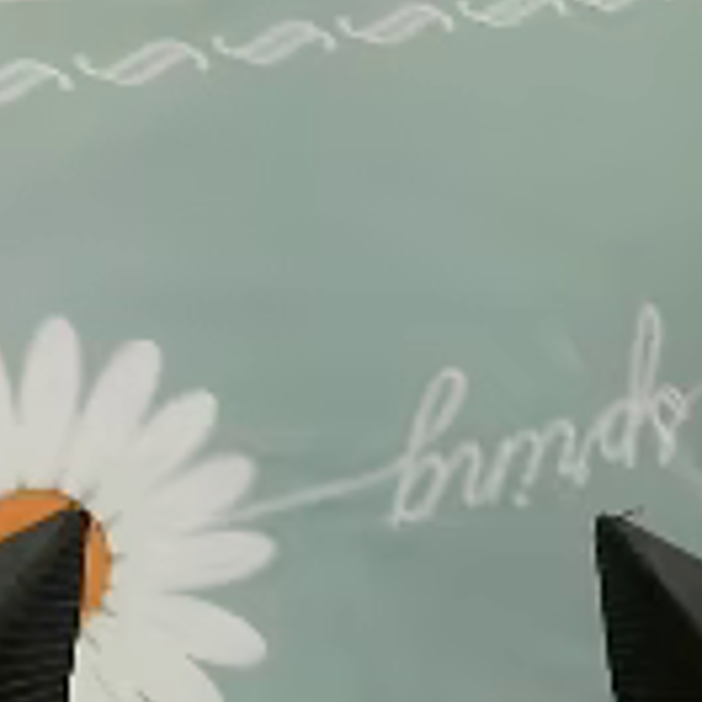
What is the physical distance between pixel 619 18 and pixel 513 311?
0.090 metres

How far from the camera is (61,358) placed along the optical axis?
31.0cm

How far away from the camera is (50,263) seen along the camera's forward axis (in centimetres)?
31.0

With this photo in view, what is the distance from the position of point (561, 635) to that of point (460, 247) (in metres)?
0.112

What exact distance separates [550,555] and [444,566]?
0.106ft

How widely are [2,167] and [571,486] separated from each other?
0.572 ft

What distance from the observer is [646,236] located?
0.366 metres

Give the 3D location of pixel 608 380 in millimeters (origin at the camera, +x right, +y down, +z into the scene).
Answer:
(73, 8, 362)

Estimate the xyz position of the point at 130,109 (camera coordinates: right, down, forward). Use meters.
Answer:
(-0.054, -0.060, 0.316)

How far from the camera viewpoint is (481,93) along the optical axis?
1.142 ft

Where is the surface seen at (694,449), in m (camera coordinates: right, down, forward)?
(0.100, 0.029, 0.372)

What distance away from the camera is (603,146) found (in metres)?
0.361

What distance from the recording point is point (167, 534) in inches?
12.56

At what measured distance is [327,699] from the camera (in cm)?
33.4

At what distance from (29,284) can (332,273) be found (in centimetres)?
7.7

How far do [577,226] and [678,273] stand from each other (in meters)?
0.036

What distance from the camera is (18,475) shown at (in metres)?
0.307

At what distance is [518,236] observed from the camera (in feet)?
1.155
